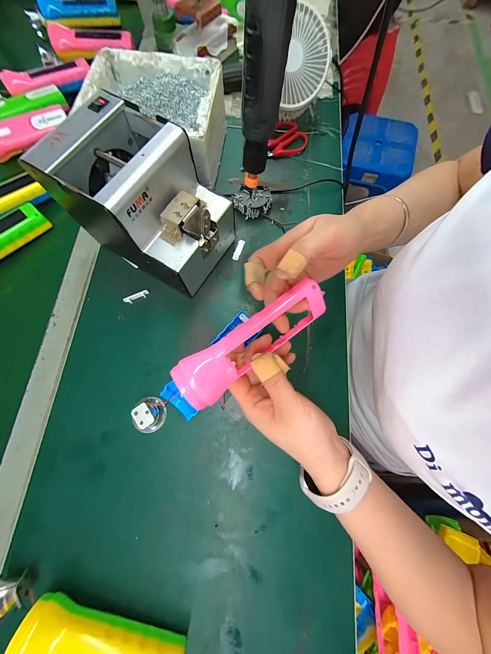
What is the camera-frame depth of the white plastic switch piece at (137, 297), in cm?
33.9
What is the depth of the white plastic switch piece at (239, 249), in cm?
36.6
